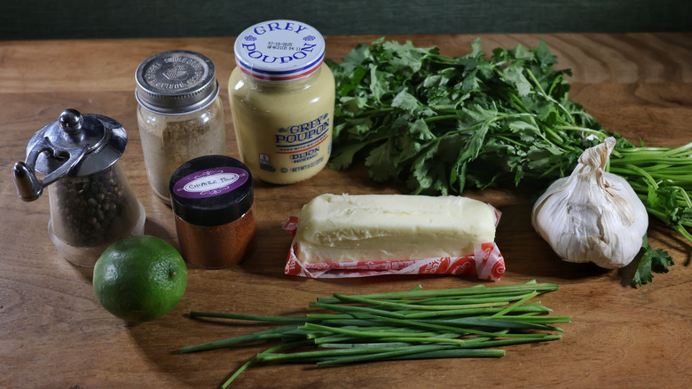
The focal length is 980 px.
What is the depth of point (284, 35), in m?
0.622
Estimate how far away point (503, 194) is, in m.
0.660
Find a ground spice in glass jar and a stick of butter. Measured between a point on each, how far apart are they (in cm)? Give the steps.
Ground spice in glass jar: at (214, 210), depth ~ 56.5 cm
Stick of butter: at (390, 227), depth ~ 59.3 cm
Offset in the image plane ~ 10.3 cm
Depth offset = 59.3 - 56.5 = 2.8 cm
Total distance = sqrt(offset in the image plane**2 + depth offset**2) = sqrt(10.3**2 + 2.8**2) = 10.7 cm
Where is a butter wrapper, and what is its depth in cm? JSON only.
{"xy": [447, 265], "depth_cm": 60.2}
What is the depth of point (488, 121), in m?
0.624
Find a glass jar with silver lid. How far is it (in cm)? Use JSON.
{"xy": [177, 114], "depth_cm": 58.9}
